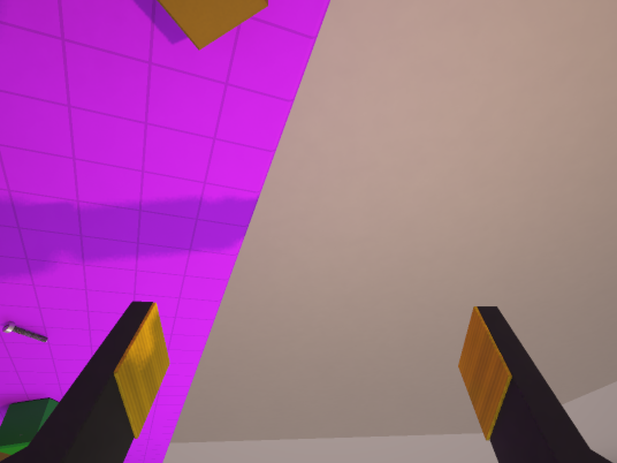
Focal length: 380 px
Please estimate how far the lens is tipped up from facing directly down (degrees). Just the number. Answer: 51
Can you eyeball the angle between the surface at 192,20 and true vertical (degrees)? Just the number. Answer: 90
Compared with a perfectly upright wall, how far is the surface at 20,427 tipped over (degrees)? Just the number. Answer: 0
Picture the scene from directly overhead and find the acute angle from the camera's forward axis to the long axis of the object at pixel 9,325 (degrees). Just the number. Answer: 25
